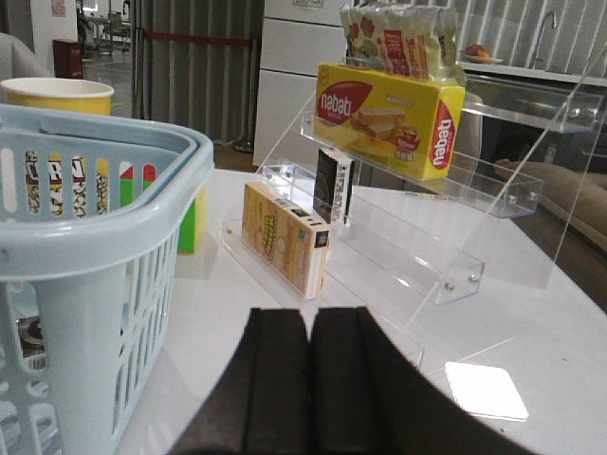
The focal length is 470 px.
depth at the yellow Nabati box at pixel column 389, row 114 - 0.484 m.
the small tan box at pixel column 283, row 238 distance from lens - 0.518 m.
point column 547, row 130 z-depth - 0.379 m.
